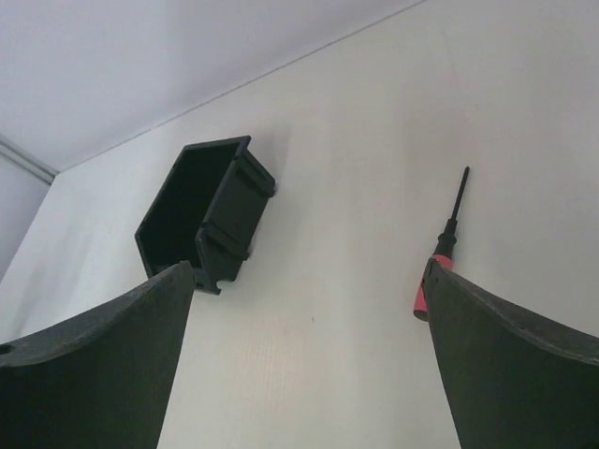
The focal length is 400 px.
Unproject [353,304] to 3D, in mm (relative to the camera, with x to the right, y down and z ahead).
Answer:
(49, 72, 361)

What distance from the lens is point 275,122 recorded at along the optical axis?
571 mm

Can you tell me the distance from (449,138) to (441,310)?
1.027 ft

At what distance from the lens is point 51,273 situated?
0.68m

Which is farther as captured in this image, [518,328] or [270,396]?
[270,396]

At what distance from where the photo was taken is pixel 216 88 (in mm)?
729

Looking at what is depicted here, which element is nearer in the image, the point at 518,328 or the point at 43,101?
the point at 518,328

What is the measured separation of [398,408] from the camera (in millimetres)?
298

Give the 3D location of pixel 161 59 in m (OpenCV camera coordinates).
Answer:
(-0.242, -0.291, 0.715)

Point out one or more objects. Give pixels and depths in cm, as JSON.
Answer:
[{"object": "screwdriver", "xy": [442, 245], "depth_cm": 33.7}, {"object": "bin", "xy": [230, 221], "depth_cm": 44.4}]

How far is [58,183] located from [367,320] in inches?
32.49

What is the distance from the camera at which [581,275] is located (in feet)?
0.91

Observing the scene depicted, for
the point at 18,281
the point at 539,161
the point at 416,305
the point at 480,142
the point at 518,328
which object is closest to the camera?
the point at 518,328

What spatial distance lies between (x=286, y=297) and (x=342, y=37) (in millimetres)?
425

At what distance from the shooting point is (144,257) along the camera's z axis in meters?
0.47

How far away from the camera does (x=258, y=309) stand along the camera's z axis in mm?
415

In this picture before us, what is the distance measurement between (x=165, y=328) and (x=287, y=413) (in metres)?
0.26

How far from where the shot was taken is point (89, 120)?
2.761 ft
